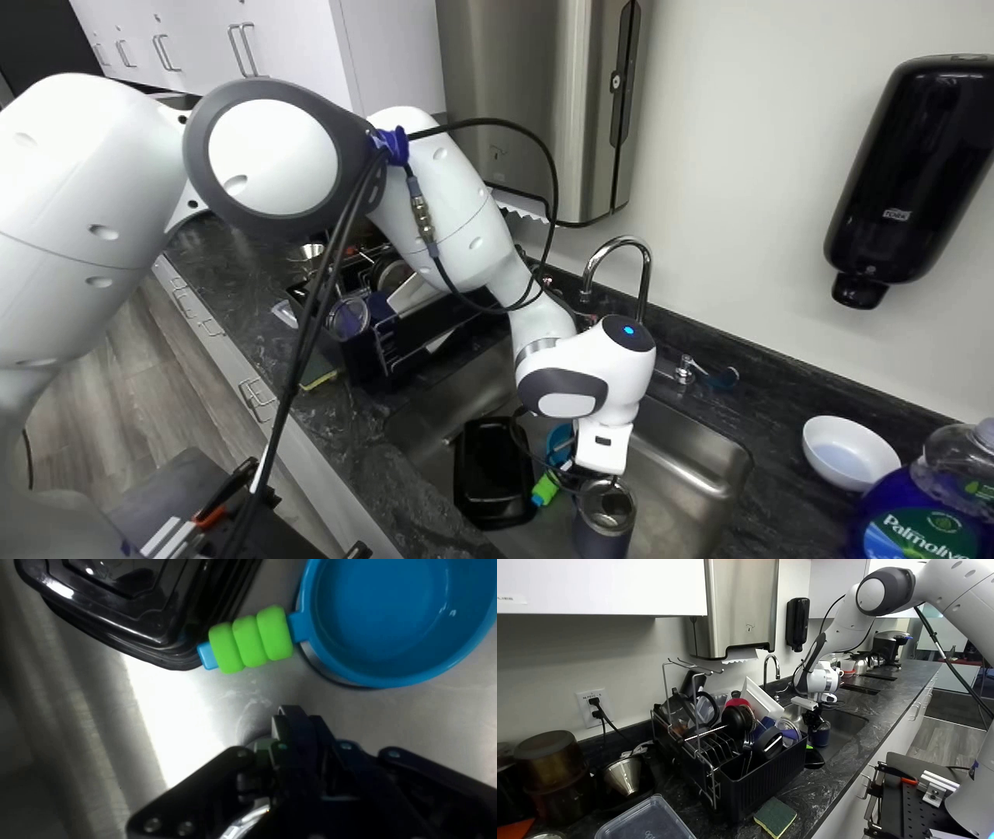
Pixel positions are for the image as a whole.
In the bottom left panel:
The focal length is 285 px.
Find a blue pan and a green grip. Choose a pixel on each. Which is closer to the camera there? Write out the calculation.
Blue pan: at (382, 616), depth ≈ 20.9 cm
Green grip: at (251, 638), depth ≈ 17.9 cm
Comparison: 17.9 < 20.9
Closer to the camera: green grip
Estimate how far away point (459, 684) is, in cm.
21.9
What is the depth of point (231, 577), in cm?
18.4
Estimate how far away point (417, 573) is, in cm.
20.0
